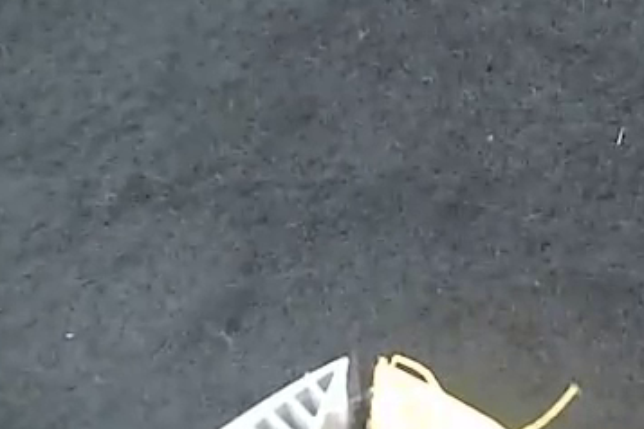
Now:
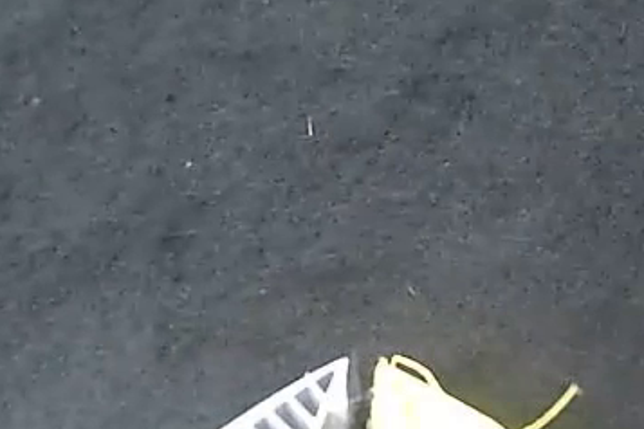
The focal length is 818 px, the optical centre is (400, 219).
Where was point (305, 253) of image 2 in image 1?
[585, 259]
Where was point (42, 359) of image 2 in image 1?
[307, 284]
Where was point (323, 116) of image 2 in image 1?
[635, 128]
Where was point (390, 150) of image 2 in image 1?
out of view
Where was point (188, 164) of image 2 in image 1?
[490, 138]
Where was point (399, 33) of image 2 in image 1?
out of view
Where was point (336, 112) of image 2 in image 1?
out of view
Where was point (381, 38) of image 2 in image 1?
out of view
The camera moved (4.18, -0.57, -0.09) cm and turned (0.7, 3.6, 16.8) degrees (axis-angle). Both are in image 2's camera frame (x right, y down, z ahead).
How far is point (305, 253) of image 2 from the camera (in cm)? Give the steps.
Same point in image 1: (585, 259)
Lens distortion: small
Without the rotation = (585, 259) rotated by (-0.7, -3.6, -16.8) degrees = (537, 221)
Shift in x = 537 - 305 = 232 px
Pixels from centre = 537 - 400 = 137 px
Depth = (focal length × move right - pixels from centre × move ahead) / shift = (818 × 4.18 - 137 × (-0.09)) / 232 = (3419.24 - (-12.33)) / 232 = 3431.57 / 232 = 14.8 cm
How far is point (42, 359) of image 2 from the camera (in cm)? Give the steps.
Same point in image 1: (307, 284)
Lens distortion: small
Without the rotation = (307, 284) rotated by (-0.7, -3.6, -16.8) degrees = (280, 326)
Shift in x = 280 - 42 = 238 px
Pixels from centre = 280 - 400 = -120 px
Depth = (focal length × move right - pixels from centre × move ahead) / shift = (818 × 4.18 - (-120) × (-0.09)) / 238 = (3419.24 - 10.8) / 238 = 3408.44 / 238 = 14.3 cm
